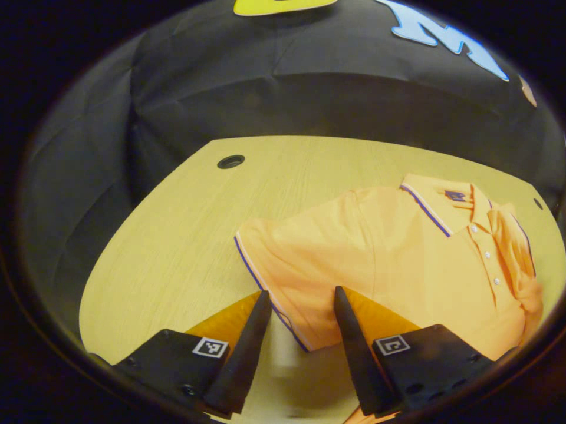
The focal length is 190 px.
Quick one: depth of the surface at (247, 328) in centimeters? Number only.
Answer: 8.7
the depth at the surface at (345, 78) in centimeters? Number only.
Answer: 31.6
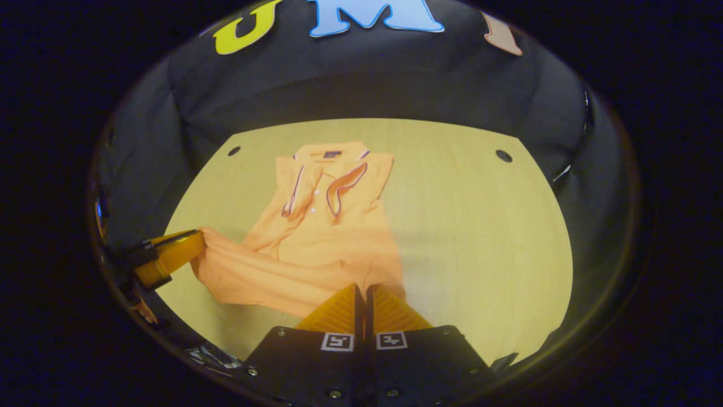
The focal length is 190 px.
Quick one: depth of the surface at (274, 213) in centimeters? Number only.
Answer: 29.9
the depth at the surface at (447, 220) in centimeters? Number only.
Answer: 27.8
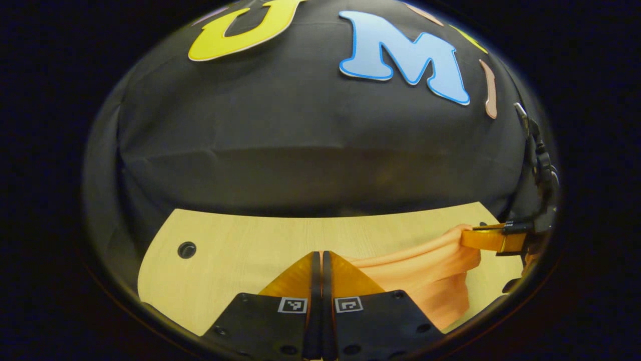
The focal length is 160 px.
Quick one: depth of the surface at (396, 129) in centimeters? Number only.
Answer: 32.4
the depth at the surface at (217, 83) in centimeters? Number only.
Answer: 23.5
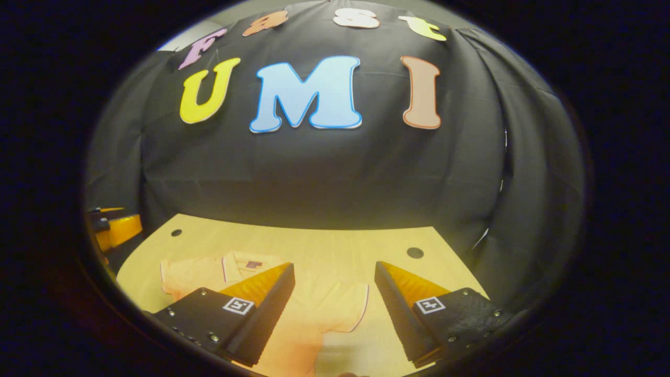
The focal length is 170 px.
Quick one: depth of the surface at (359, 134) in centimeters? Number only.
Answer: 46.4
the depth at the surface at (405, 262) in centimeters? Number only.
Answer: 39.4
